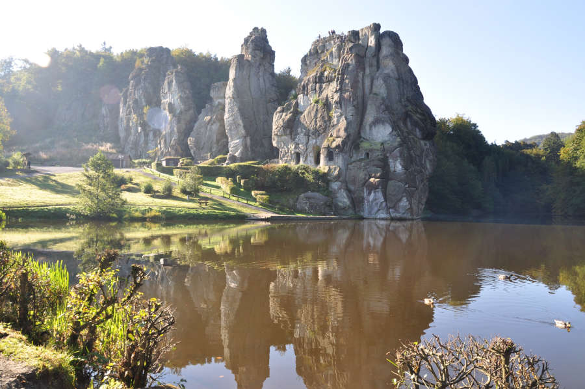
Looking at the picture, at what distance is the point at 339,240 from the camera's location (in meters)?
27.1

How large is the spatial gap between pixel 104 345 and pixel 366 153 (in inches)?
1852

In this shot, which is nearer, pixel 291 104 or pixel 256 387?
pixel 256 387

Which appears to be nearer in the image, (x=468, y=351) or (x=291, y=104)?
(x=468, y=351)

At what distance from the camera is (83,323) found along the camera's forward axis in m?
6.06

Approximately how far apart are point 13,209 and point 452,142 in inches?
2790

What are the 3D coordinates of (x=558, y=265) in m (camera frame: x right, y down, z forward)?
(13.92, 3.69, 18.81)

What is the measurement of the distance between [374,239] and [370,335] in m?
19.2

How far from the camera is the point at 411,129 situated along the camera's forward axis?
51.6m

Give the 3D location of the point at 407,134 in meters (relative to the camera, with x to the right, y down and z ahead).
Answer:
(16.18, -8.39, 50.72)

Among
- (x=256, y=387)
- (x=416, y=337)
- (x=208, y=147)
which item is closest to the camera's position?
(x=256, y=387)

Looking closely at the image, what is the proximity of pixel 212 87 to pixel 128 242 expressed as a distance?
57003 millimetres

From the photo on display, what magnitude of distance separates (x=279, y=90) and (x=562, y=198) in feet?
174

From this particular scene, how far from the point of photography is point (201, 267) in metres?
16.8

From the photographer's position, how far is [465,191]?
6581 cm

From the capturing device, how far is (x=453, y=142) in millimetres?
74625

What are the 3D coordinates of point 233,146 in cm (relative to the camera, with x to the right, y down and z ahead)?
(-1095, -889, 6694)

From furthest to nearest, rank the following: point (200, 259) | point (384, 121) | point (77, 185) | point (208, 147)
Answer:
point (208, 147)
point (384, 121)
point (77, 185)
point (200, 259)

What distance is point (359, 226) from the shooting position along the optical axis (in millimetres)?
39000

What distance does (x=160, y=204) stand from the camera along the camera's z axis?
4238 cm

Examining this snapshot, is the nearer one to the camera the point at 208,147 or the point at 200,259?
the point at 200,259

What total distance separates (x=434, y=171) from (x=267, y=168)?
93.5 feet

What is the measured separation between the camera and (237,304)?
11.5 meters
